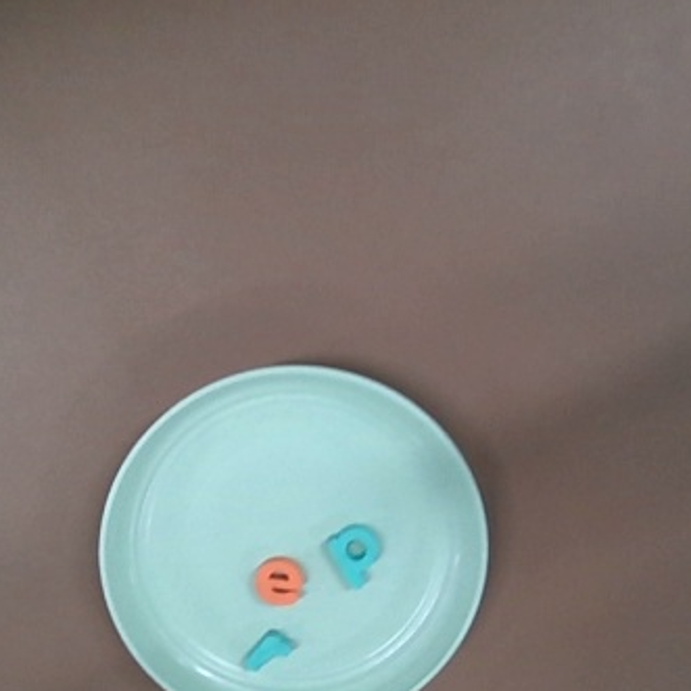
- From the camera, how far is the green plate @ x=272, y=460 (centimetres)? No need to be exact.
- About 42cm from the camera.
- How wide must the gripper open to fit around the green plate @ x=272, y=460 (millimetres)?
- I'd put it at 199mm.
